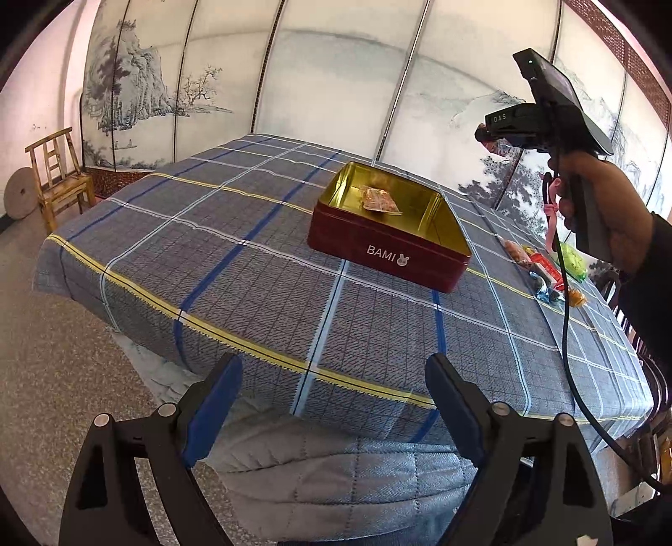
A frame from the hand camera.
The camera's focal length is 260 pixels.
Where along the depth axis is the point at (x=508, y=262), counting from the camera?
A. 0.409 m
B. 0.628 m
A
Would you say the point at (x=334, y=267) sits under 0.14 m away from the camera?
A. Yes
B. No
B
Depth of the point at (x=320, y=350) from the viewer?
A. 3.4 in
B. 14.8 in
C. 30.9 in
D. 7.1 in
D
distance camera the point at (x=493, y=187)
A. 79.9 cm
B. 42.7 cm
A
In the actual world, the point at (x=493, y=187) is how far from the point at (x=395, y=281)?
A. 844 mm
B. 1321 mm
A
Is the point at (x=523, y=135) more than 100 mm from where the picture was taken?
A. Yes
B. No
A
